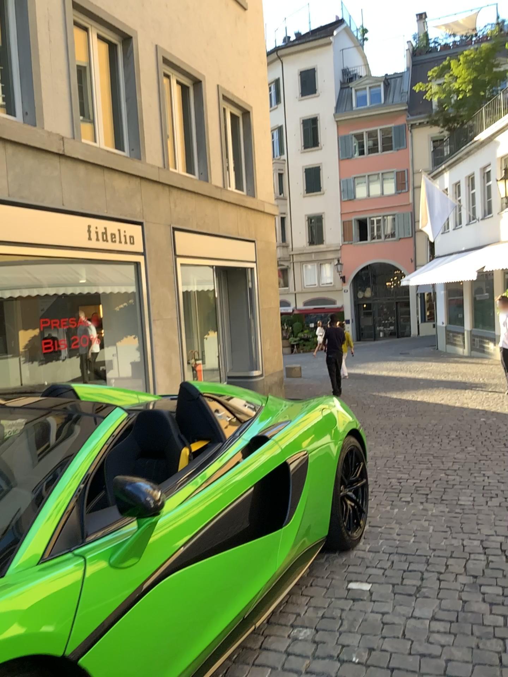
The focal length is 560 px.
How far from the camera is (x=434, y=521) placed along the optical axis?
150 inches

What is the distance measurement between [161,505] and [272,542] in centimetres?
75

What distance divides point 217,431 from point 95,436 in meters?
0.82

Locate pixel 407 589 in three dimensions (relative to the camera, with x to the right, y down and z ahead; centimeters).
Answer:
(78, 130, 283)

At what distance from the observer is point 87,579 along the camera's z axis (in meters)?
1.53

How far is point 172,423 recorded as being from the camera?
2.82 meters

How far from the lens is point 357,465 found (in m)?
3.75

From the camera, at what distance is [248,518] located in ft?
7.72

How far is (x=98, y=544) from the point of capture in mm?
1602

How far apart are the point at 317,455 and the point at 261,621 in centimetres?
83

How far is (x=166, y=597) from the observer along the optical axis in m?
1.81

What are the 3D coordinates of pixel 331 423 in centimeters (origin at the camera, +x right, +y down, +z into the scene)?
(45, 53, 325)

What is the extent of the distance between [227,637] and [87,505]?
884mm

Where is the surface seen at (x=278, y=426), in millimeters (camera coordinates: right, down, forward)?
(130, 492, 2930)

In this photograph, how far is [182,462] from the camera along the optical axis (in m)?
2.57

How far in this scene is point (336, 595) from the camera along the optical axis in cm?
283
